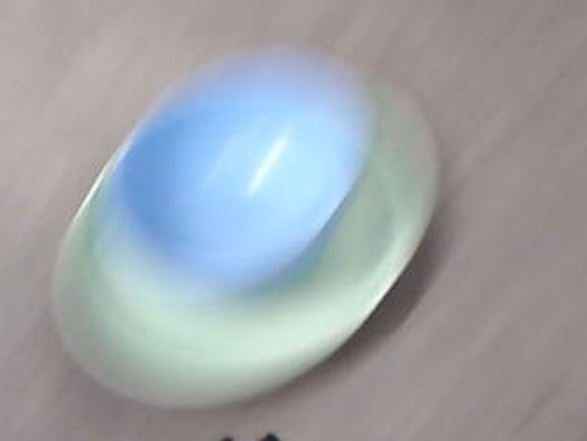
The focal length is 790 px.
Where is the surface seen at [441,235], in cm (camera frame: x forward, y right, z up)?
(44.3, 8.1, -0.9)

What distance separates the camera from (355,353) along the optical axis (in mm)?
404

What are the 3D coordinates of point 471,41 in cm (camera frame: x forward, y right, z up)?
(54.4, 11.7, 11.8)

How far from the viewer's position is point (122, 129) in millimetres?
546

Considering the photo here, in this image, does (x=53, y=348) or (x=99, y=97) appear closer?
(x=53, y=348)

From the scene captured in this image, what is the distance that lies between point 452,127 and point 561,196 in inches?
3.27

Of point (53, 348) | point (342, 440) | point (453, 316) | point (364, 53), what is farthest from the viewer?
point (364, 53)

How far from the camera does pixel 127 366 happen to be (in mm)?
423

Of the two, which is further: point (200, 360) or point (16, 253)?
point (16, 253)

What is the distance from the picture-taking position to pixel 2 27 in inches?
25.49

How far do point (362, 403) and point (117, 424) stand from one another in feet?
0.417

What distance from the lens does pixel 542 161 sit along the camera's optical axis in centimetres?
46.5

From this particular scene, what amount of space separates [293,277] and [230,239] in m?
0.046

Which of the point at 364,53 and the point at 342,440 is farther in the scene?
the point at 364,53

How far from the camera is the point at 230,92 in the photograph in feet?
1.521

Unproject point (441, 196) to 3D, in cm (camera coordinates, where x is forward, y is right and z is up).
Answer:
(46.1, 8.4, 1.3)

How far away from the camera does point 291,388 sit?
1.307 feet

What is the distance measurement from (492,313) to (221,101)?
193 millimetres

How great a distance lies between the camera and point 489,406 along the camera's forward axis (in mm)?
374

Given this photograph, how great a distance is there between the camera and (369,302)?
0.406 metres

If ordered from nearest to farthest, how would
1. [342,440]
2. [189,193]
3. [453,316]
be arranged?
[342,440] < [453,316] < [189,193]

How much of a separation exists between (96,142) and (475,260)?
0.883 ft

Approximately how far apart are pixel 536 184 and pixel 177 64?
27.0 cm
